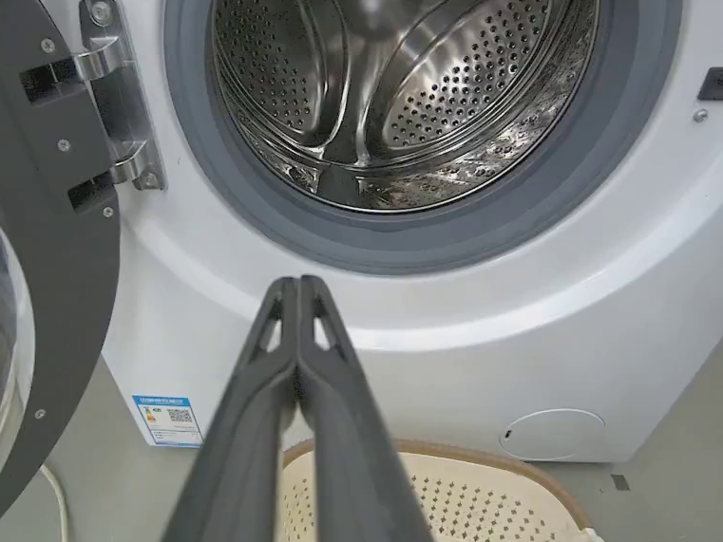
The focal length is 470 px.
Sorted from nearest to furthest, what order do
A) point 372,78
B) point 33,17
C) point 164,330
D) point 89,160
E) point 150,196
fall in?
point 33,17, point 89,160, point 150,196, point 164,330, point 372,78

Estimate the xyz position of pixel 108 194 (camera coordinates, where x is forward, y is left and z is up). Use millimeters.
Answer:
(310, 180, 55)

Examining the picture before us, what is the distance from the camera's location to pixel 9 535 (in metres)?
0.52

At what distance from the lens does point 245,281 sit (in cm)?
43.2

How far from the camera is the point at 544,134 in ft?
1.35

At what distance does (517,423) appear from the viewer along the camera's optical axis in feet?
1.78

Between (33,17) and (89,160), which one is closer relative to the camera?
(33,17)

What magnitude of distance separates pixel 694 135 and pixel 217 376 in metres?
0.47

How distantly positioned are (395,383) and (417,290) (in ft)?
0.38

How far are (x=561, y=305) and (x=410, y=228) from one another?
0.494 feet

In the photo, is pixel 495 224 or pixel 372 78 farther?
pixel 372 78

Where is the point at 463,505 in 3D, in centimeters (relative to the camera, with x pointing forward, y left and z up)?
(50.7, -10.6, -25.0)

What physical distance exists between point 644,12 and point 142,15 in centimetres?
32.0

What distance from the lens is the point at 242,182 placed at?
0.37 metres

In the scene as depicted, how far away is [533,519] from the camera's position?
47.3 centimetres

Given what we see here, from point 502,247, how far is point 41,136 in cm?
35.2

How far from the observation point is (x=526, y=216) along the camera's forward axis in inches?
15.43

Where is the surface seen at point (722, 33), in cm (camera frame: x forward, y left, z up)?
(30.5, -22.8, 15.1)

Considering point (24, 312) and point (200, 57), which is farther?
point (200, 57)

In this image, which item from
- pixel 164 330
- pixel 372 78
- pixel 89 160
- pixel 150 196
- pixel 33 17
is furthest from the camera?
pixel 372 78

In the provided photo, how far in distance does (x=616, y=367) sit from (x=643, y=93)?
27.0cm

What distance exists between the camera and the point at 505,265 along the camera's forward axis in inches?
16.71

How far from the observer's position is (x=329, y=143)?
2.351ft
